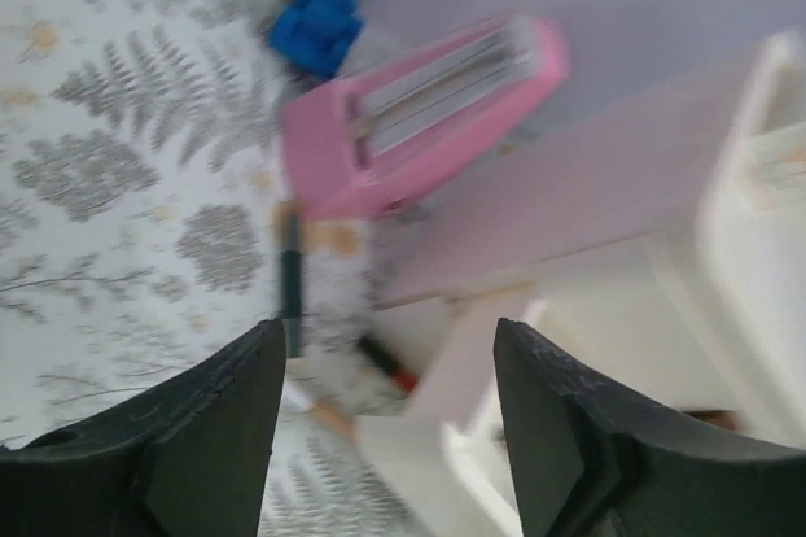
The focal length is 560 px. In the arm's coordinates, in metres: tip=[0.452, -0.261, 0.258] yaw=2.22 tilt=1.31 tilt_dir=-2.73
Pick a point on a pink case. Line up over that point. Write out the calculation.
Pink case: at (349, 182)
Spot straight below the gripper: (121, 400)
Offset right in the image: about 0.102 m
Offset up in the image: about 0.147 m
Image right, in the arm's axes = (cos(yaw), sin(yaw)) = (cos(2.22), sin(2.22)) = (-0.605, 0.797)
Image up, in the arm's axes = (-sin(yaw), cos(yaw)) = (-0.797, -0.605)
Move = offset right * image right + offset up * image up = 0.102 * (-0.605, 0.797) + 0.147 * (-0.797, -0.605) = (-0.179, -0.008) m
Target = tip + move = (0.452, -0.261) + (-0.179, -0.008) = (0.273, -0.269) m
Distance to move = sqrt((-0.179)^2 + (-0.008)^2) = 0.179 m
Lined up before moving (within 0.02 m)? 0.179 >= 0.02, so no
